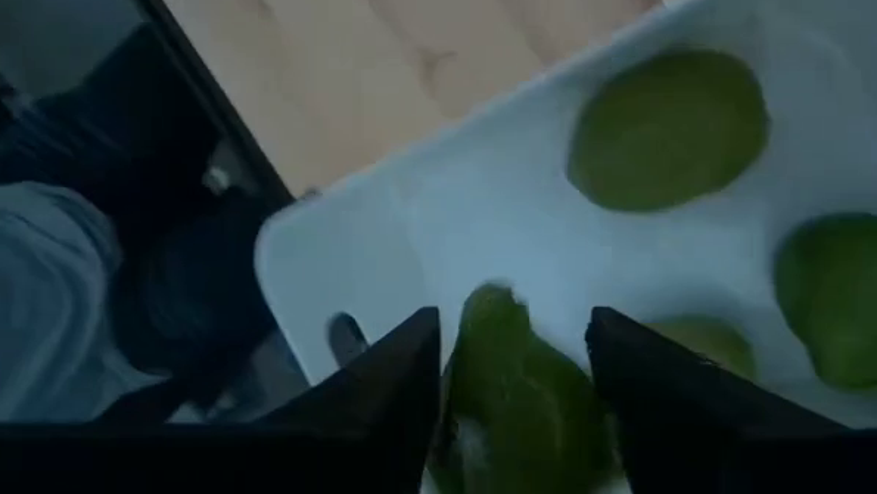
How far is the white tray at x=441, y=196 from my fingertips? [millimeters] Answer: 118 mm, roughly.
